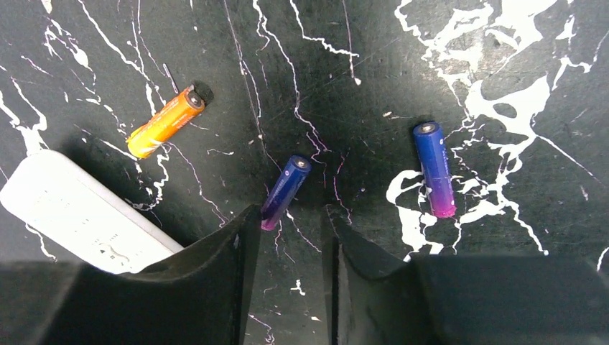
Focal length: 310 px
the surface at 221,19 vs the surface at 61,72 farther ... The surface at 61,72
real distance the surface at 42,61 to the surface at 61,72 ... 0.8 cm
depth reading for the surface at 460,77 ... 11.1 cm
